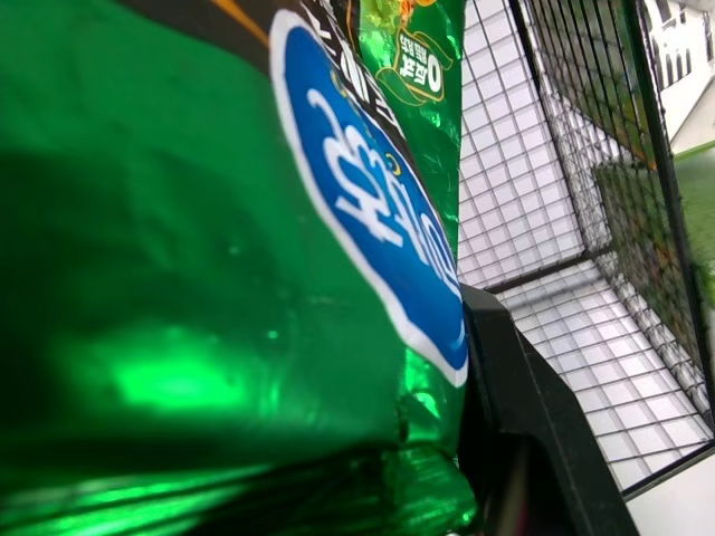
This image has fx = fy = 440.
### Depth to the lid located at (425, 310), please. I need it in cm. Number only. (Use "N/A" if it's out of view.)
N/A

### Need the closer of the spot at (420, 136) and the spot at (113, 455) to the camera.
spot at (113, 455)

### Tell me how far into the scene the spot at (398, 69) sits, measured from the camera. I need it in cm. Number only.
10.6

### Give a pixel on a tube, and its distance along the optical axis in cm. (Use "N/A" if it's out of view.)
N/A

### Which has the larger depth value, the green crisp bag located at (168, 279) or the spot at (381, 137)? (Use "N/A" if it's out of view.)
spot at (381, 137)

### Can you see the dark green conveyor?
no

